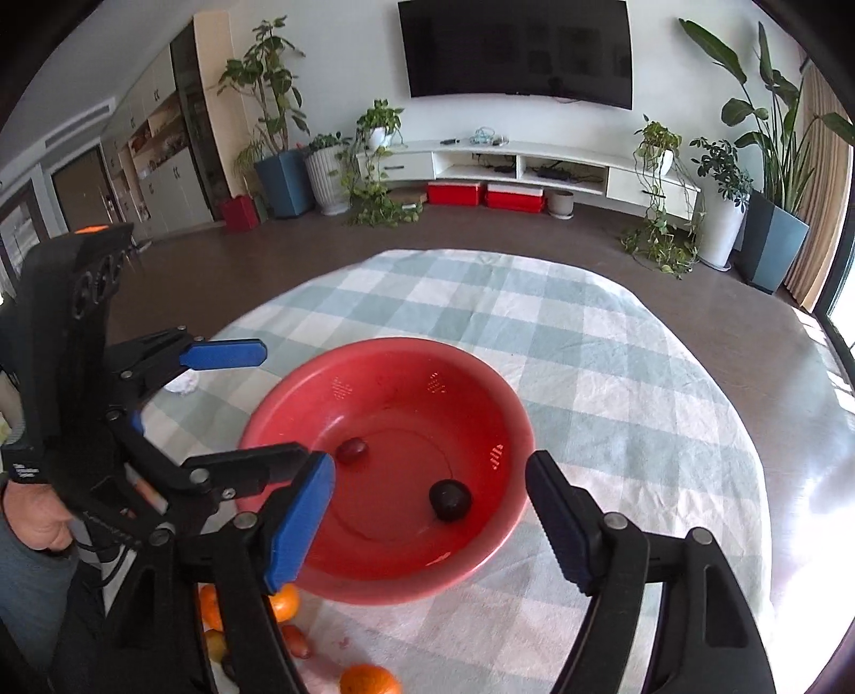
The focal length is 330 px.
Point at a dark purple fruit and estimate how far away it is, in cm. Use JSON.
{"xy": [449, 497], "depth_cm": 20.3}
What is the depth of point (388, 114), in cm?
157.8
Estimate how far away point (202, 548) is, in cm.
6.3
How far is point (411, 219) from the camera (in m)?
1.811
